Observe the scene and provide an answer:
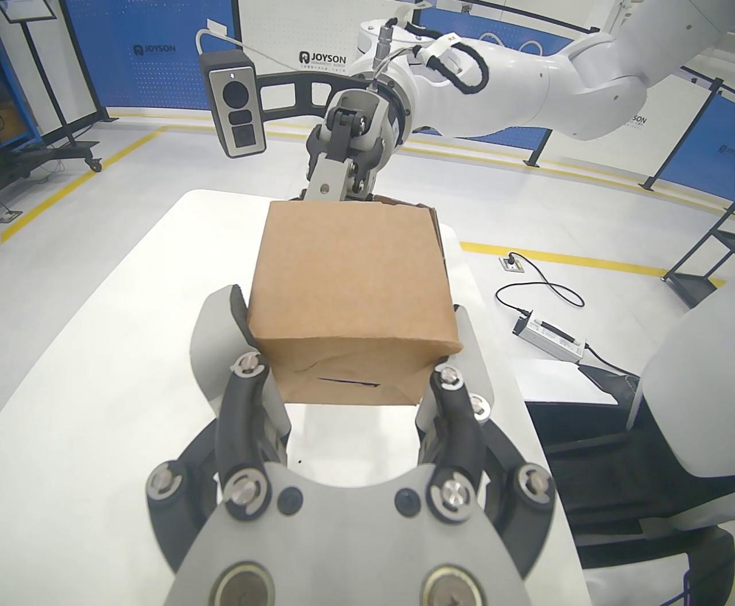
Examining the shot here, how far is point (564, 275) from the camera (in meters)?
1.562

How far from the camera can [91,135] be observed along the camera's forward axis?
2319 millimetres

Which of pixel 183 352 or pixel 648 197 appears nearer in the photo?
pixel 183 352

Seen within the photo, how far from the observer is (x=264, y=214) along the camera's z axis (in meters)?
0.554

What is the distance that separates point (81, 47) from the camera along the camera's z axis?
6.920 feet

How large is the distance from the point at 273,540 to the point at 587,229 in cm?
267.1

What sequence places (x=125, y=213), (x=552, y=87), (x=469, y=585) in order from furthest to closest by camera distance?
(x=125, y=213) > (x=552, y=87) > (x=469, y=585)

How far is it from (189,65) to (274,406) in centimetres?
340.3

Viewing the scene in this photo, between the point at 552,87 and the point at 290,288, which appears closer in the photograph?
the point at 290,288

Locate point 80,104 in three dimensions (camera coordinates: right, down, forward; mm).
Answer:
(-2548, -1913, 2298)

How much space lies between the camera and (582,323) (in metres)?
1.310

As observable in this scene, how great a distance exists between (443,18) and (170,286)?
9.587 ft

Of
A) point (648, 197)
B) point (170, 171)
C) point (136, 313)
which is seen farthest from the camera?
point (648, 197)

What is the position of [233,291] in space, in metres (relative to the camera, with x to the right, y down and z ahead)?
(-0.045, -0.006, 0.104)

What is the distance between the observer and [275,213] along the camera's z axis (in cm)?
12.7

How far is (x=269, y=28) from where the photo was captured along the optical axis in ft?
6.753

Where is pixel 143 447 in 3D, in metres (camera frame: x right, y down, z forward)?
(-0.204, 0.136, 0.258)

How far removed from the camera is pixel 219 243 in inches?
18.78

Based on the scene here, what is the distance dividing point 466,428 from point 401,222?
89 mm

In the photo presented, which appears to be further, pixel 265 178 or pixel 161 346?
pixel 265 178

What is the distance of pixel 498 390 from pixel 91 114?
3.982 meters

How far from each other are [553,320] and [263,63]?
2.916 metres

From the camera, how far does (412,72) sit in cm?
25.0
